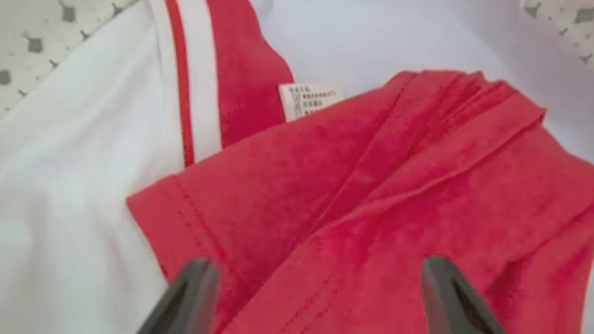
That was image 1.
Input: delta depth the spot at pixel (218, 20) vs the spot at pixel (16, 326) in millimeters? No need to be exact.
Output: It's 26 millimeters deeper.
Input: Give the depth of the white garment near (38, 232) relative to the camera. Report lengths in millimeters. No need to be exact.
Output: About 160 millimeters from the camera.
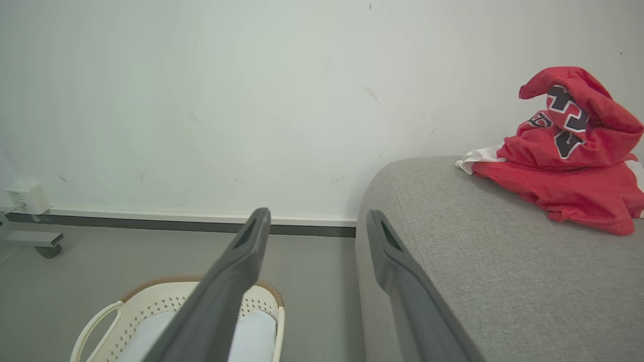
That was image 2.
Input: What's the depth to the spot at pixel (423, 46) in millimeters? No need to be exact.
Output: Maybe 498 millimeters.
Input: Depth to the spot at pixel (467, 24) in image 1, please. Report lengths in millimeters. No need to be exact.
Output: Close to 190 millimeters.
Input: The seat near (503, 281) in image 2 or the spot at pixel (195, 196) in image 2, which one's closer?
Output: The seat near (503, 281) in image 2, it seems.
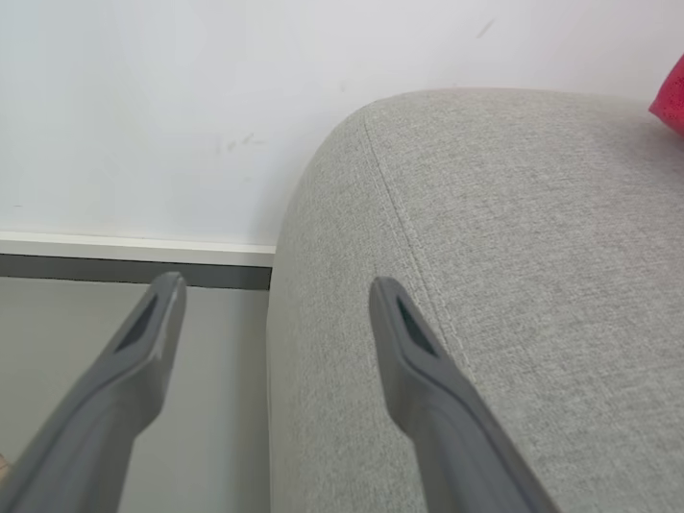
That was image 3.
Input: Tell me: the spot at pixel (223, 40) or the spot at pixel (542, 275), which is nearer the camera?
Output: Going with the spot at pixel (542, 275).
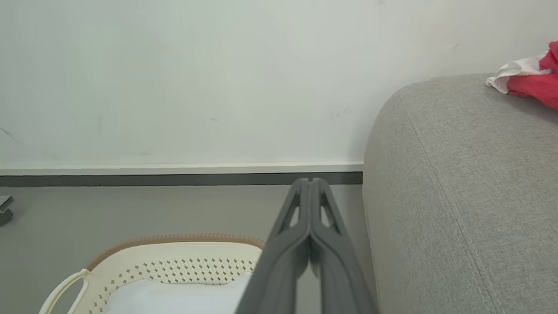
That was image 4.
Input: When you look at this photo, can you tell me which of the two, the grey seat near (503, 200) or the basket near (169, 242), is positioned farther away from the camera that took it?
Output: That's the basket.
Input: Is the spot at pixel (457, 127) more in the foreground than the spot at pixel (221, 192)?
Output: yes
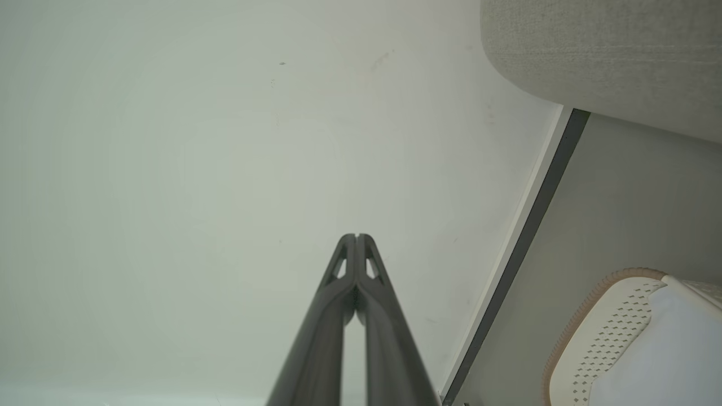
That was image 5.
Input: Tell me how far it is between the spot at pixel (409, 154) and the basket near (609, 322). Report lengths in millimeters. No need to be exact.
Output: It comes to 421 millimeters.
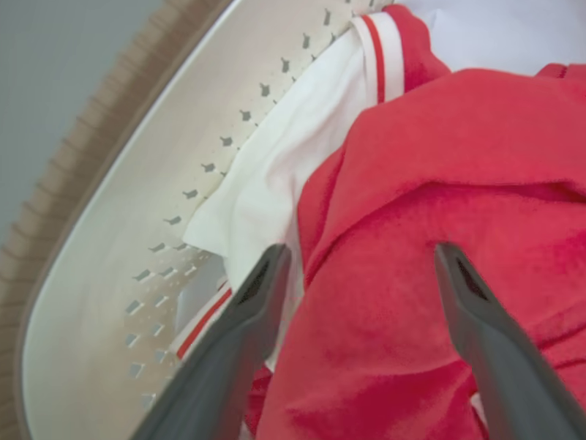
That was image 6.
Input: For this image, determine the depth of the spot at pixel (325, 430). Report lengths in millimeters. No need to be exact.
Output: The depth is 102 millimeters.
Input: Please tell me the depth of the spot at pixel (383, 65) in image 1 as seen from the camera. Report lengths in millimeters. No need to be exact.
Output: Approximately 197 millimeters.
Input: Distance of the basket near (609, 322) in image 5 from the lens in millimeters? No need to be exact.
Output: 375 millimeters, roughly.
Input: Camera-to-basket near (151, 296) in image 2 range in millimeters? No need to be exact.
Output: Around 463 millimeters.
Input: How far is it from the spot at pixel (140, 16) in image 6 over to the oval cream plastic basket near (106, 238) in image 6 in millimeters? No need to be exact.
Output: Around 212 millimeters, point to point.
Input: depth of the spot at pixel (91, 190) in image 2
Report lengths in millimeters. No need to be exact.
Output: The spot at pixel (91, 190) in image 2 sits about 741 millimeters away.
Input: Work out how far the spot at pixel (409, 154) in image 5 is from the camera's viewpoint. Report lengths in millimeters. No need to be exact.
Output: It's roughly 554 millimeters from the lens.
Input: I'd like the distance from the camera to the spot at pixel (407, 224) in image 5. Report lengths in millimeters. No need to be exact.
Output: 635 millimeters, roughly.
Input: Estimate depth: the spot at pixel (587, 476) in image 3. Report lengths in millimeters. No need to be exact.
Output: The depth is 130 millimeters.
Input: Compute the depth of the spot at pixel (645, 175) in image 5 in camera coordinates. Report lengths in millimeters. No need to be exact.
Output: It's 428 millimeters away.
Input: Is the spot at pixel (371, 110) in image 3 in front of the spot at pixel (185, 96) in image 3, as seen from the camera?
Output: yes
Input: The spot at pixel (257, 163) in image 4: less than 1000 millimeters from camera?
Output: yes
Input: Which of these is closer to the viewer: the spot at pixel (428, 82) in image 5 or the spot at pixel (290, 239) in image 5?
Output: Pretty sure it's the spot at pixel (428, 82) in image 5.
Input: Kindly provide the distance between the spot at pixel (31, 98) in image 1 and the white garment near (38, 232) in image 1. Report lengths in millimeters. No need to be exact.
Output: It comes to 42 millimeters.
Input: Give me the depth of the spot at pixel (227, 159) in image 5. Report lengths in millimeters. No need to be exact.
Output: Its depth is about 534 millimeters.
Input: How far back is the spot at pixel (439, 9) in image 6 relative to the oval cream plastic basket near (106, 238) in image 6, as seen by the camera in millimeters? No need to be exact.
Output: by 33 millimeters
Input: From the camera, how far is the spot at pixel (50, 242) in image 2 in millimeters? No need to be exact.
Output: The camera is 642 millimeters from the spot at pixel (50, 242) in image 2.
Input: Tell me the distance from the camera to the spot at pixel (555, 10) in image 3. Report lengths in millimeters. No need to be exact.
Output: I'd say 445 millimeters.
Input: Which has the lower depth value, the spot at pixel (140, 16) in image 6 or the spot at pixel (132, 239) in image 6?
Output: The closer one is the spot at pixel (132, 239) in image 6.
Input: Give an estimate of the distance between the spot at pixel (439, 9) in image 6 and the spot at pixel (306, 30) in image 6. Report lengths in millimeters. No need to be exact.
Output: The distance is about 76 millimeters.
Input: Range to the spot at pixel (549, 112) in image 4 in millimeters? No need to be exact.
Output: It's 290 millimeters away.
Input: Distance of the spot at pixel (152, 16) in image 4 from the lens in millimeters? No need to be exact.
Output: Around 594 millimeters.
